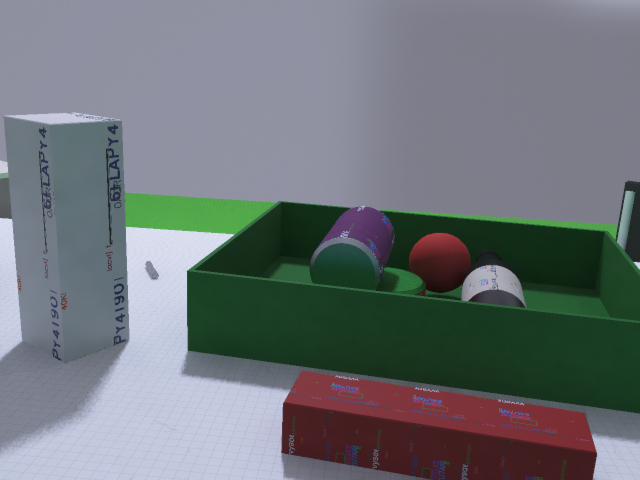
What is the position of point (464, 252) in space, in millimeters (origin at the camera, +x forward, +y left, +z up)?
(710, -154, -13)

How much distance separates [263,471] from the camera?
0.430m

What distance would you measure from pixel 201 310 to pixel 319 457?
0.191 m

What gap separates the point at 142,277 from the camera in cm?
77.6

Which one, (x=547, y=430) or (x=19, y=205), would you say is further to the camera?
(x=19, y=205)

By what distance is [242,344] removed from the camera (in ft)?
1.910

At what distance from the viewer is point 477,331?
1.754 ft

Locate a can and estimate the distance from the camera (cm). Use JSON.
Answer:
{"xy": [354, 250], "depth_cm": 60.0}

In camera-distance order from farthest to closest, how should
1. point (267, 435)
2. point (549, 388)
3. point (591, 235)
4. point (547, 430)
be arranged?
point (591, 235) → point (549, 388) → point (267, 435) → point (547, 430)

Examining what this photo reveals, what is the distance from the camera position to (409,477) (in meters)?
0.431

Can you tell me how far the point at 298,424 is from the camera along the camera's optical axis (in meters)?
0.441

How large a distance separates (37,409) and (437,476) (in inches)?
11.45

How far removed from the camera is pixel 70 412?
1.600ft

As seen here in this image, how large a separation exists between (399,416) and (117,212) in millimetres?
299

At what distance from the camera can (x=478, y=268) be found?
0.675 meters

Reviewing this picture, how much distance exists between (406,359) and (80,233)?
288 mm

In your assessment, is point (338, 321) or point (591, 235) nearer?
point (338, 321)

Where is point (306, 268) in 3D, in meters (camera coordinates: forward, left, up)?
(0.826, 0.017, -0.035)
